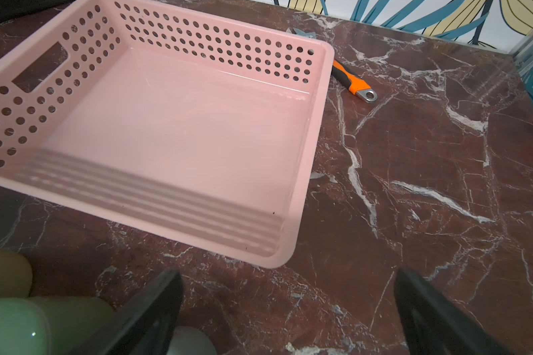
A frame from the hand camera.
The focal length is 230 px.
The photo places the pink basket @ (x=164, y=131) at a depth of 30.5 centimeters.
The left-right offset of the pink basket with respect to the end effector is 16.8 centimeters to the left.
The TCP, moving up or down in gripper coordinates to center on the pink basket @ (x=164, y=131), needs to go 2.6 centimeters down.
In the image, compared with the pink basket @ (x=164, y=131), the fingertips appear lower.
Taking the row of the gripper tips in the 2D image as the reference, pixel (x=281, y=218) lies above it.
